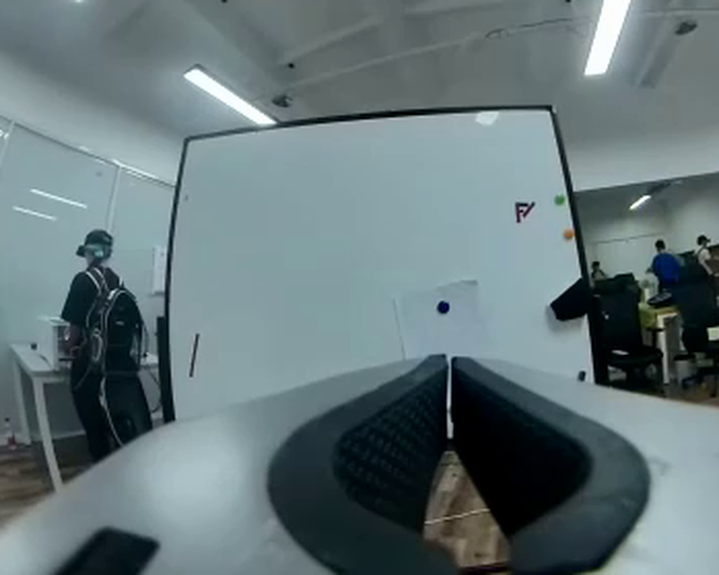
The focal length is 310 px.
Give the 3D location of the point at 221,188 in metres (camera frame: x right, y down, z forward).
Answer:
(-0.448, -0.290, 0.962)

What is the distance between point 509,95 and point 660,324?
3.555 meters

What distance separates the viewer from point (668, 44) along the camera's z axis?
63.29 inches

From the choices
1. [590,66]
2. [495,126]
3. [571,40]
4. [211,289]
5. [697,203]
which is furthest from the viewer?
[697,203]

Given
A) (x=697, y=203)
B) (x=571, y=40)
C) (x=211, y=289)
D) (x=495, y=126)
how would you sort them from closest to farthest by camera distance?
(x=495, y=126) < (x=211, y=289) < (x=571, y=40) < (x=697, y=203)

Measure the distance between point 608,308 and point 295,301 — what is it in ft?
11.231

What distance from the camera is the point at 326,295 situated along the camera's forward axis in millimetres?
867

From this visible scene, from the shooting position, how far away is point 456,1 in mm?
2077

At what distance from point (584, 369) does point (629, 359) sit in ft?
9.051

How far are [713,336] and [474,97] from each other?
4117 mm

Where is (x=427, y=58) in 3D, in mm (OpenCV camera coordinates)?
(677, -2663, 2941)

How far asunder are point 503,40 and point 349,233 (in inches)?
132.15

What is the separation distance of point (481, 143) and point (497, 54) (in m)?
3.184

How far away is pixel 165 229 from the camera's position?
469.0cm

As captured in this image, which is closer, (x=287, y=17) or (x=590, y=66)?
(x=590, y=66)

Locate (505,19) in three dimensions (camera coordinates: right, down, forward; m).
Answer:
(1.374, -2.724, 2.156)

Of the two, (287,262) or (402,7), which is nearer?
(287,262)

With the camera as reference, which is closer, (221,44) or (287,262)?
(287,262)

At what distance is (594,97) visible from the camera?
2904mm

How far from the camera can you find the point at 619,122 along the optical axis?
280.3cm

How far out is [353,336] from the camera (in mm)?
847

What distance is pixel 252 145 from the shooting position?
0.942 meters

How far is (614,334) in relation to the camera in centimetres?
272.6
